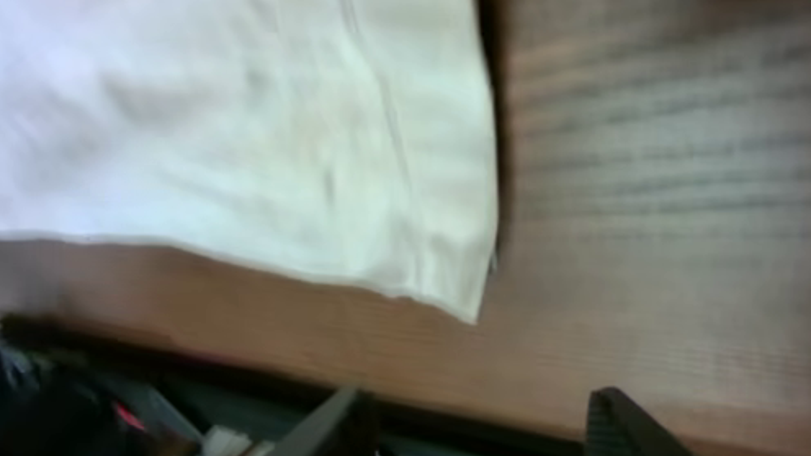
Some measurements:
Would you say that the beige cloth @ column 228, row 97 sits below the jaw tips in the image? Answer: no
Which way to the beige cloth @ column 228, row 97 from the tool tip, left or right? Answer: left
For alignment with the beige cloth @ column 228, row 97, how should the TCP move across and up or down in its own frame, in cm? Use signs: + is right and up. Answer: [-8.6, 3.4]
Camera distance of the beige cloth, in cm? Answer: 18.0
